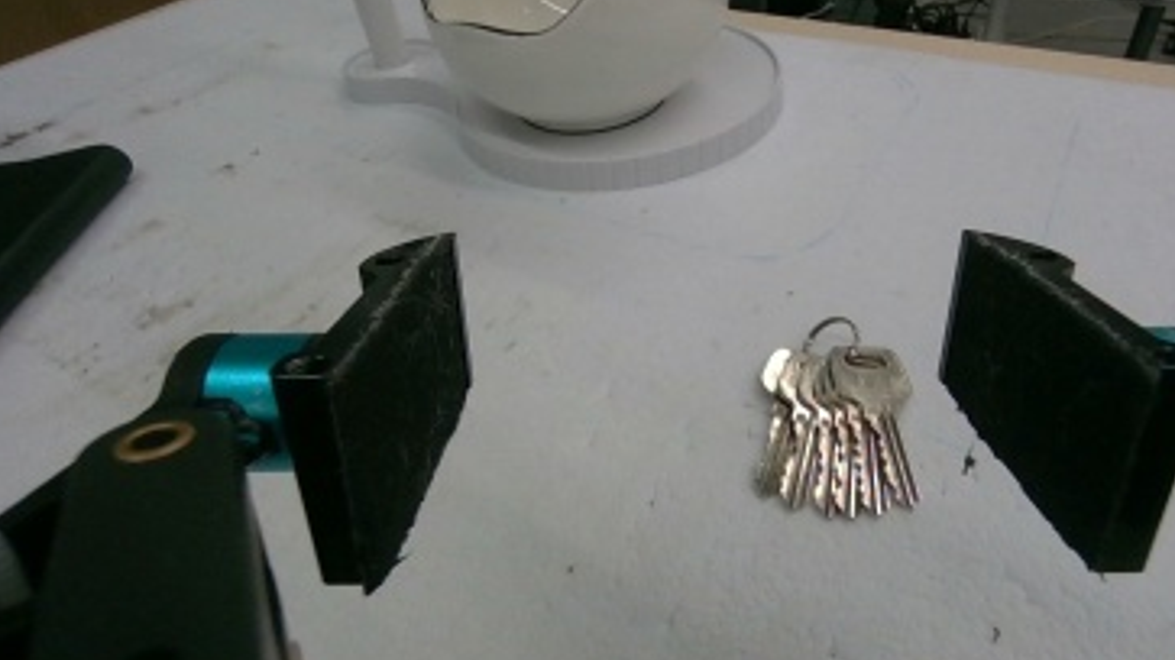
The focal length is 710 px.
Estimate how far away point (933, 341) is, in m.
0.222
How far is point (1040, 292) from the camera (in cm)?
9.0
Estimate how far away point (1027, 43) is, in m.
1.820
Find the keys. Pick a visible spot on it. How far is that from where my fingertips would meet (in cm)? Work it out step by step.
Where the fingertips would meet: pixel (705, 357), depth ≈ 11.2 cm
Keys: pixel (836, 422), depth ≈ 19.8 cm
Forward = object depth - fingertip depth = 19.8 - 11.2 = 8.6 cm
Right of the fingertips ≈ 4.4 cm
Down from the fingertips ≈ 2.3 cm
Total distance = sqrt(forward^2 + right^2 + down^2) = sqrt(8.6^2 + 4.4^2 + 2.3^2) = 9.9 cm
